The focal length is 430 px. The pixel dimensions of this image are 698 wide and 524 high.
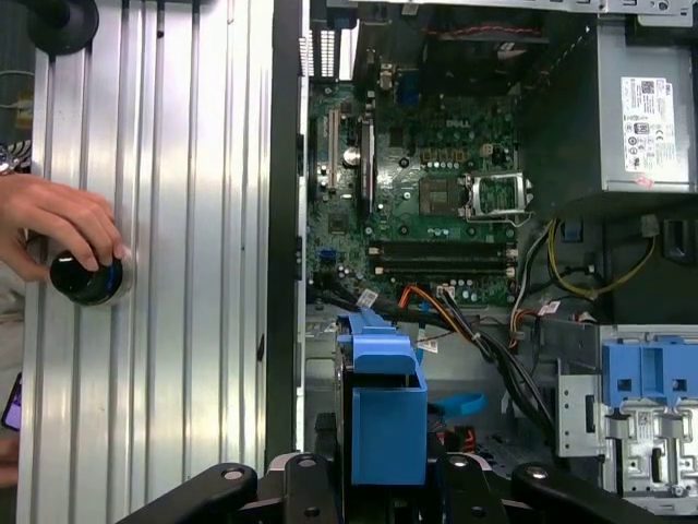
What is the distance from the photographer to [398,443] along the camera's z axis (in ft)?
0.387

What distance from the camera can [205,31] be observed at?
0.497 m

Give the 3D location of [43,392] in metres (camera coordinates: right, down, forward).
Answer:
(-0.329, 0.136, 0.464)

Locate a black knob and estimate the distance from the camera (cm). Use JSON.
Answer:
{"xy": [81, 277], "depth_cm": 42.3}

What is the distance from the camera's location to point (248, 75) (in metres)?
0.495

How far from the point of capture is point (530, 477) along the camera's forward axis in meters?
0.108

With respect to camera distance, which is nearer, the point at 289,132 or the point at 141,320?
the point at 289,132

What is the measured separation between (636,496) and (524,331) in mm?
167

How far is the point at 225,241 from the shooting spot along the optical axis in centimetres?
48.3

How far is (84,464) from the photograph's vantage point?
1.514ft

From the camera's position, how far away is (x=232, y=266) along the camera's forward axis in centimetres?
48.1

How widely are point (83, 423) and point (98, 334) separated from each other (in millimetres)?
96

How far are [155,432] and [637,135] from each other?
1.769 feet

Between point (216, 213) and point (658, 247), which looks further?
point (216, 213)

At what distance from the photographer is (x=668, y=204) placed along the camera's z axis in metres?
0.375

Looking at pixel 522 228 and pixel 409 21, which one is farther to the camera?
pixel 522 228

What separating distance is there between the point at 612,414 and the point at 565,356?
6.2cm

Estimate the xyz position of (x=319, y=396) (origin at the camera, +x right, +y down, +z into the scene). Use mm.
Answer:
(-30, 141, 471)
